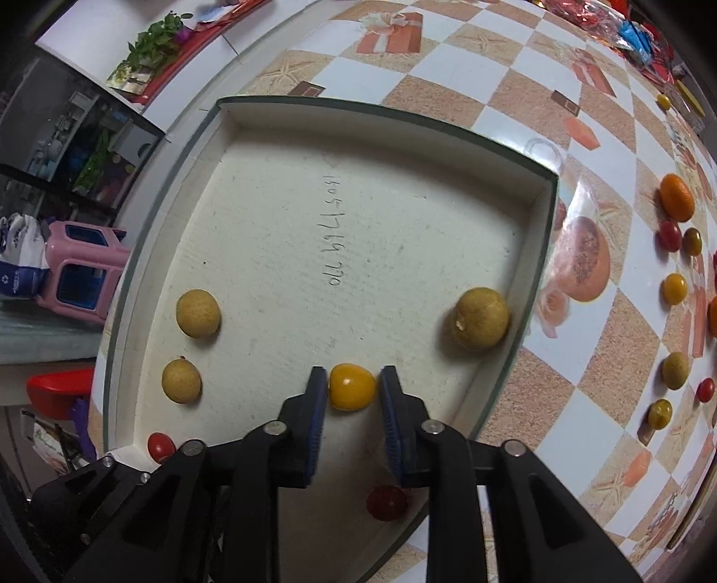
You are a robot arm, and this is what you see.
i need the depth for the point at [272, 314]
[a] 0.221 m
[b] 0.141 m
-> b
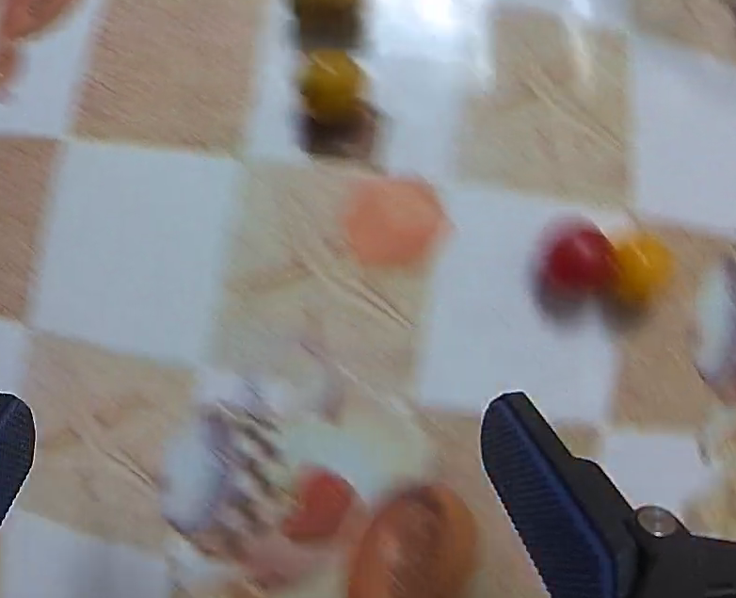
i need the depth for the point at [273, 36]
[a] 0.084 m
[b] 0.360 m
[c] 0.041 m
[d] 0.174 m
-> d
